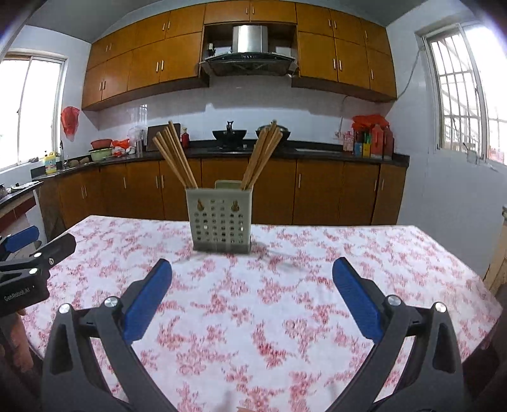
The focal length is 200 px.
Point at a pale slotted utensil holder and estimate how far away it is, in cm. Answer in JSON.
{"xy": [219, 212], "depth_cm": 37.2}
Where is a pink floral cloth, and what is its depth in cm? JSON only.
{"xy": [259, 331], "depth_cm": 22.1}
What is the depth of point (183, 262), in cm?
36.1
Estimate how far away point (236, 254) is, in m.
0.399
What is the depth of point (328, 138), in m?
1.898
